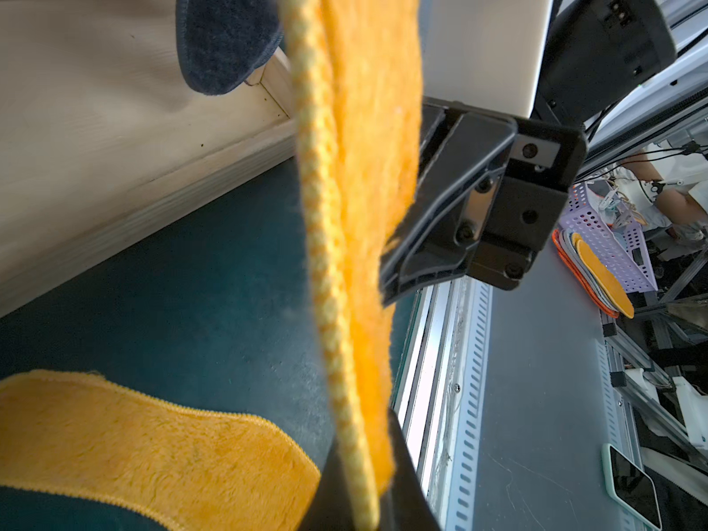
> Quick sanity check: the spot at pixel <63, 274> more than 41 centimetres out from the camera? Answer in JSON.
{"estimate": false}
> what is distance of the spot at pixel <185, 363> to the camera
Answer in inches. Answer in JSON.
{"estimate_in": 10}
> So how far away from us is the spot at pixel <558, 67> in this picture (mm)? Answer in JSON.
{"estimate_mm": 165}
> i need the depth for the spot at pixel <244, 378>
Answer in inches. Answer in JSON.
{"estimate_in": 10}
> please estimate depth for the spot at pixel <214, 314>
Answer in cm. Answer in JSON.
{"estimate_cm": 27}
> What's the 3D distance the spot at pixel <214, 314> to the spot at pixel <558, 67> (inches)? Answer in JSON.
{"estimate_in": 12}
